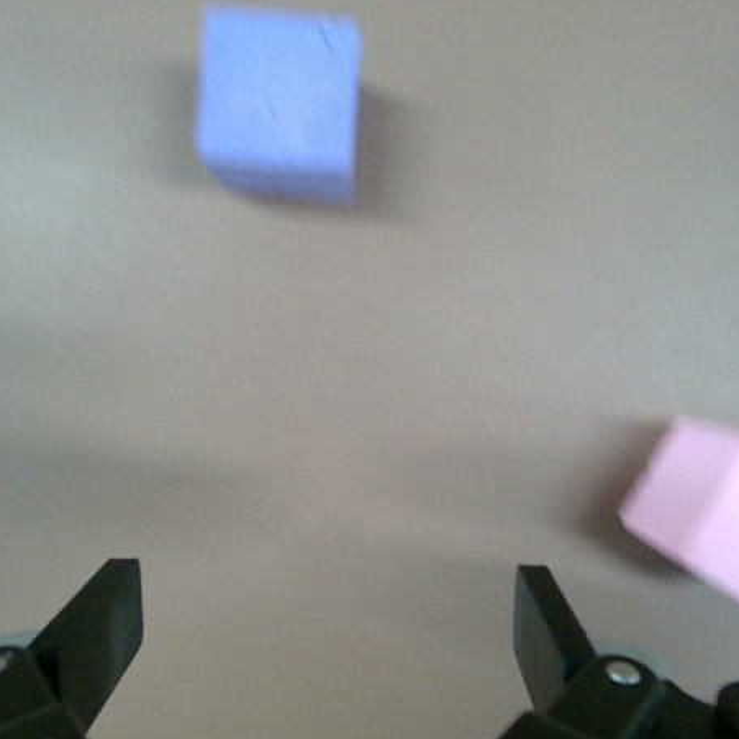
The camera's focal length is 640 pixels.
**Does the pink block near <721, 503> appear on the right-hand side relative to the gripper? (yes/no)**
Yes

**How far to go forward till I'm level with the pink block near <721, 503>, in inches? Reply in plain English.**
The pink block near <721, 503> lies ahead of the gripper tips, along the gripper axis, by 4.2 in.

